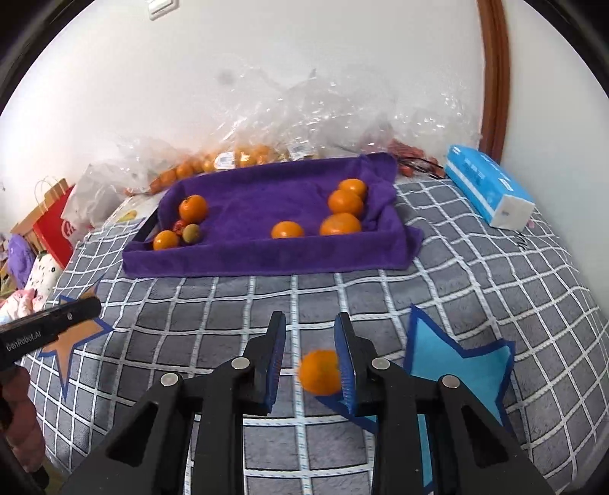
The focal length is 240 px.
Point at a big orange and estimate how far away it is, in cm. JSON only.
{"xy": [341, 201], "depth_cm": 26.2}
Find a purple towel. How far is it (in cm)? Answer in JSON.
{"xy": [246, 200], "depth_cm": 34.2}
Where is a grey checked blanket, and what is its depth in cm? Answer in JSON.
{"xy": [487, 284], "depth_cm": 18.2}
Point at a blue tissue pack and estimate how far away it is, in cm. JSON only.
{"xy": [502, 201], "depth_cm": 21.3}
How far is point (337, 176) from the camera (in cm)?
35.2
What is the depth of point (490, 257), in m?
0.20
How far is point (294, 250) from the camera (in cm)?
21.4
